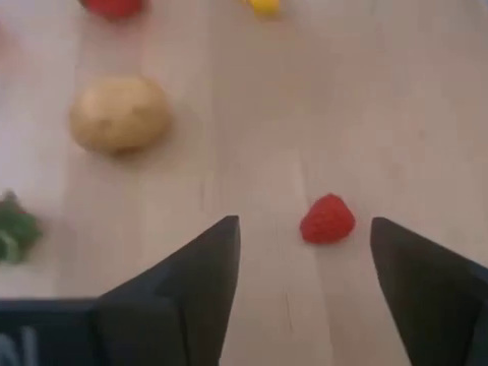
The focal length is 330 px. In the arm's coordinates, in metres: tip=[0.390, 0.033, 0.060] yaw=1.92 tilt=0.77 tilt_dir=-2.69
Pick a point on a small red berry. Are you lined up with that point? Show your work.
Small red berry: pixel (328, 220)
Spot straight below the gripper: (309, 268)
Offset right in the picture ≈ 0.010 m
Offset up in the picture ≈ 0.021 m
Picture right, in the arm's axes = (cos(yaw), sin(yaw)) = (cos(1.92), sin(1.92)) = (-0.342, 0.940)
Picture up, in the arm's axes = (-sin(yaw), cos(yaw)) = (-0.940, -0.342)
Move = offset right × picture right + offset up × picture up = 0.010 × (-0.342, 0.940) + 0.021 × (-0.940, -0.342) = (-0.023, 0.002) m
Target = tip + move = (0.390, 0.033) + (-0.023, 0.002) = (0.367, 0.035) m
Distance to move = √((-0.023)² + 0.002²) = 0.023 m
Lined up (within 0.02 m)? 0.023 ≥ 0.02, so no
